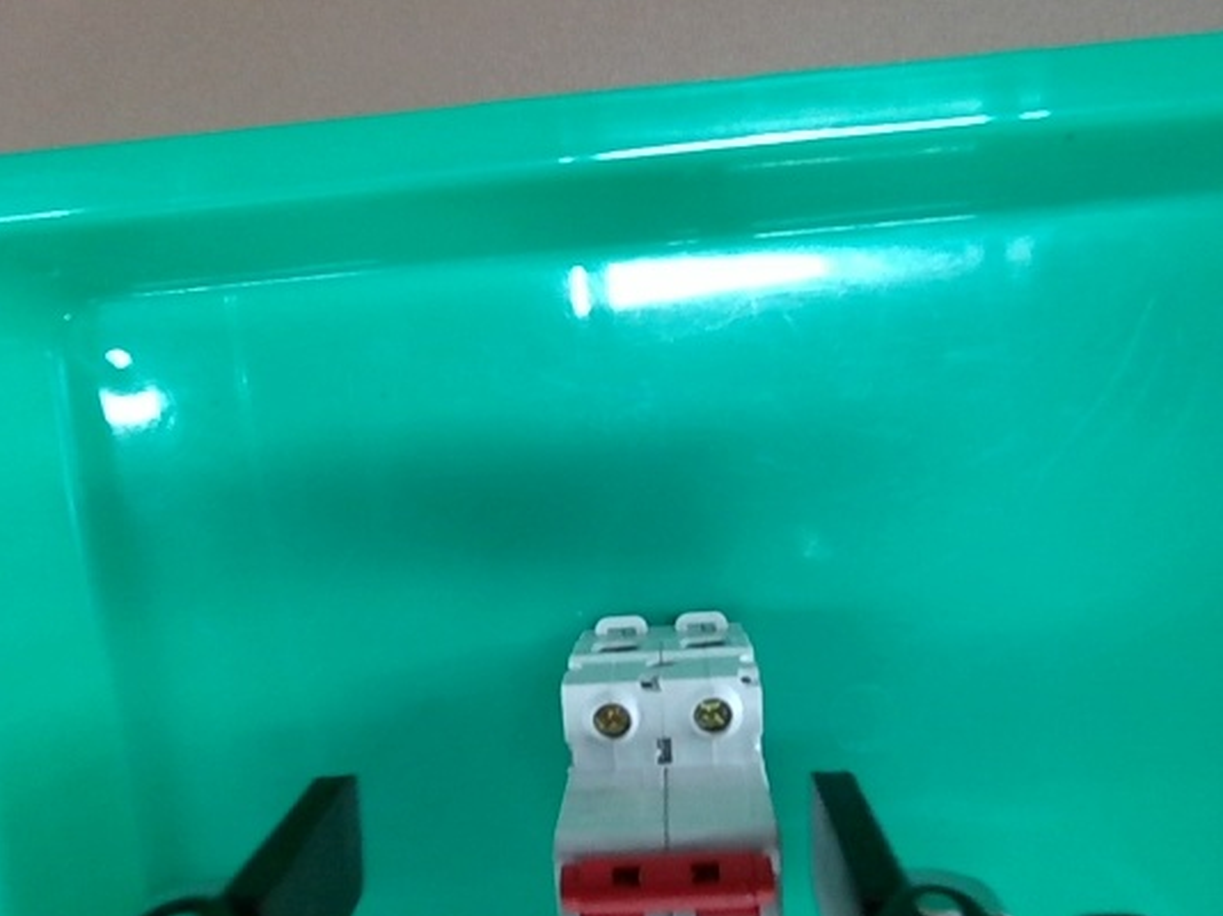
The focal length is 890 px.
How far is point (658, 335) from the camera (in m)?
0.191
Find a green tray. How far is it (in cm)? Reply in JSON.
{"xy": [477, 383], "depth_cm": 19.2}
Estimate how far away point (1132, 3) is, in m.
0.181
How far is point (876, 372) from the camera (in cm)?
19.0
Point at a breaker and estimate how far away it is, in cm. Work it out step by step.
Pixel: (667, 841)
Edge pixels: (556, 827), (773, 814)
Span in pixels = sqrt((773 - 556)^2 + (827 - 814)^2) = 217 px
Actual span ≈ 3.6 cm
Depth = focal length * actual span / span in pixels = 890 * 3.6 / 217 = 14.8 cm
